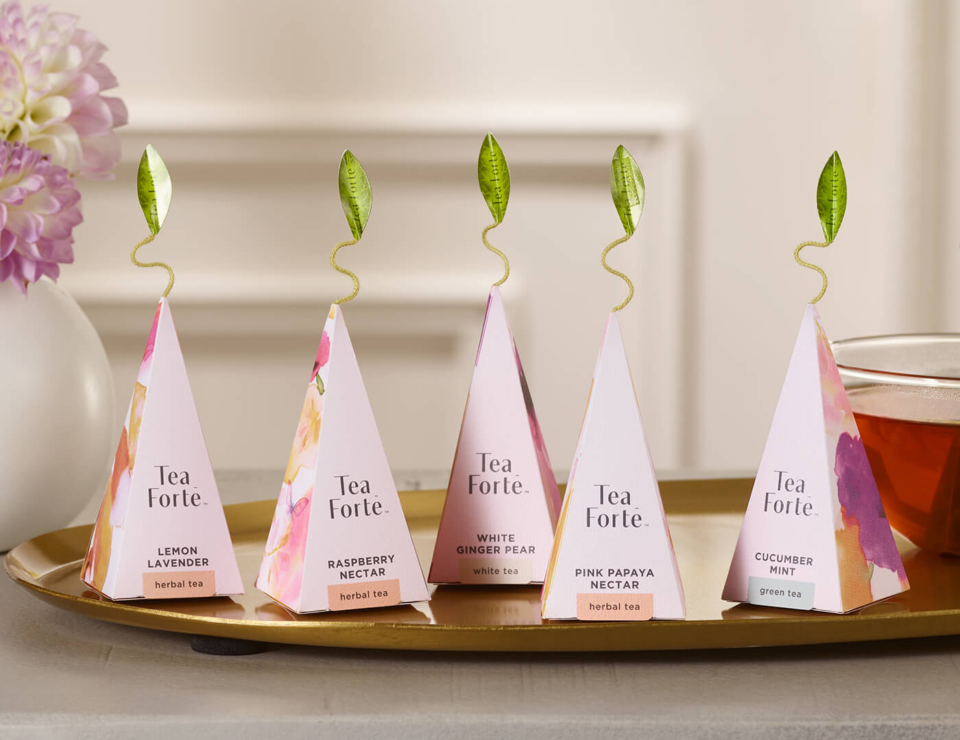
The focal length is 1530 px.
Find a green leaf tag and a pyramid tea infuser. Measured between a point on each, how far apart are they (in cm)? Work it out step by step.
Green leaf tag: pixel (832, 196), depth ≈ 50.5 cm
Pyramid tea infuser: pixel (614, 483), depth ≈ 50.8 cm
Offset in the image plane ≈ 11.9 cm
Depth offset = 50.8 - 50.5 = 0.3 cm
Total distance = √(offset in the image plane² + depth offset²) = √(11.9² + 0.3²) = 11.9 cm
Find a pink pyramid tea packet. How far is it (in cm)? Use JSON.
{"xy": [161, 467], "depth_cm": 53.0}
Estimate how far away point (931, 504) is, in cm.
56.9
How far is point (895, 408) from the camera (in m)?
0.575
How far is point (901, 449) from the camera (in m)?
0.565
